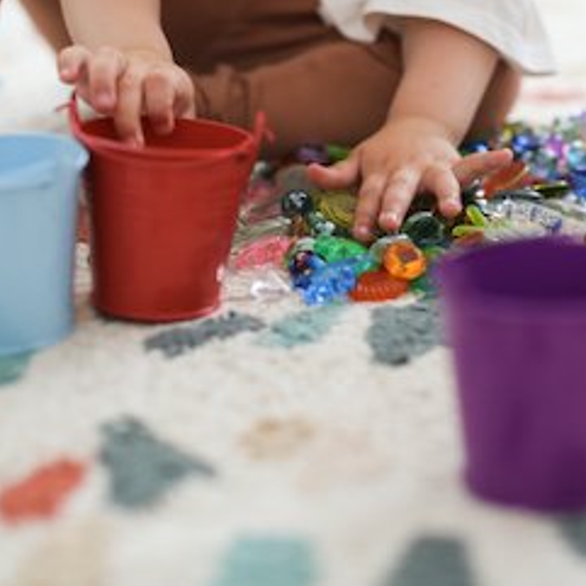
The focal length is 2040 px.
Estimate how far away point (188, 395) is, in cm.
68.3
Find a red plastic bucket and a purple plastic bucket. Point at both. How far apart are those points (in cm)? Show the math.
Red plastic bucket: pixel (164, 215), depth ~ 71.3 cm
Purple plastic bucket: pixel (548, 365), depth ~ 59.9 cm
Offset in the image plane ~ 13.5 cm
Depth offset = 71.3 - 59.9 = 11.4 cm
Total distance = sqrt(offset in the image plane**2 + depth offset**2) = sqrt(13.5**2 + 11.4**2) = 17.7 cm
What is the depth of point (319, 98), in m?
0.929
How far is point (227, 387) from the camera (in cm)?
68.8
